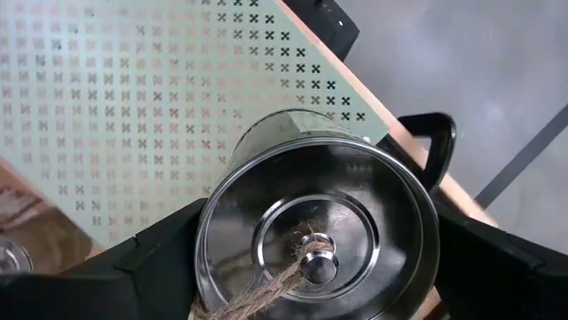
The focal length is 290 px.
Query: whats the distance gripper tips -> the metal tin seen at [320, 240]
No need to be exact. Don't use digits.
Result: Three centimetres
